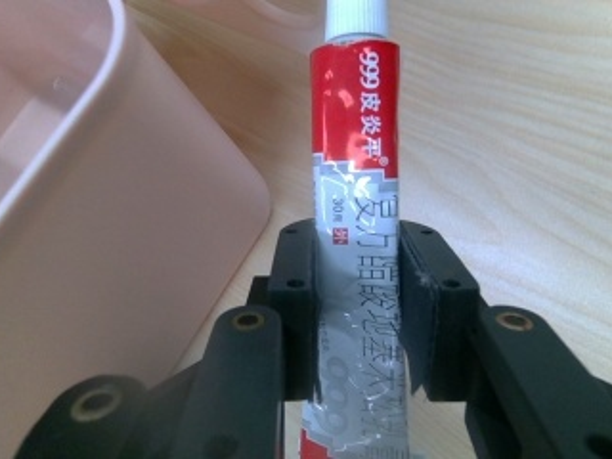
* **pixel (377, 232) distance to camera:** 8.7 centimetres
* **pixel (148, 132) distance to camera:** 12.4 centimetres
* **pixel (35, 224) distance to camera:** 11.0 centimetres
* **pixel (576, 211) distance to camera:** 18.1 centimetres
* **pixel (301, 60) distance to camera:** 24.6 centimetres
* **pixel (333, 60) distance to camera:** 8.6 centimetres
